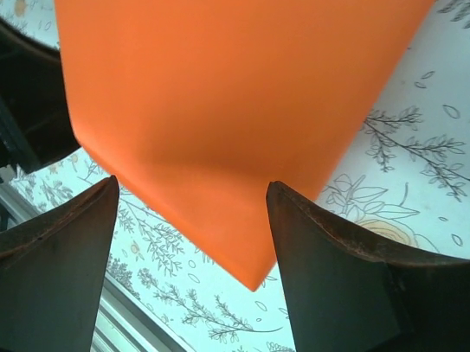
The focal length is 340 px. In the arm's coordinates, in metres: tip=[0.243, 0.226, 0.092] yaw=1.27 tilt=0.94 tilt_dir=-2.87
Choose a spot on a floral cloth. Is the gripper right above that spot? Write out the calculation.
Floral cloth: pixel (400, 181)
Going straight down, the gripper lands at: (269, 161)
Offset right in the image ≈ 0.072 m
Offset up in the image ≈ -0.003 m
Image right, in the arm's axes = (cos(yaw), sin(yaw)) = (cos(1.27), sin(1.27)) = (0.296, 0.955)
Image up, in the arm's axes = (-sin(yaw), cos(yaw)) = (-0.955, 0.296)
Move = offset right × image right + offset up × image up = 0.072 × (0.296, 0.955) + (-0.003) × (-0.955, 0.296) = (0.024, 0.068) m
Target = tip + move = (0.243, 0.226) + (0.024, 0.068) = (0.267, 0.294) m
Length of the move = √(0.024² + 0.068²) = 0.072 m
Lined up (within 0.02 m)? 0.072 ≥ 0.02, so no
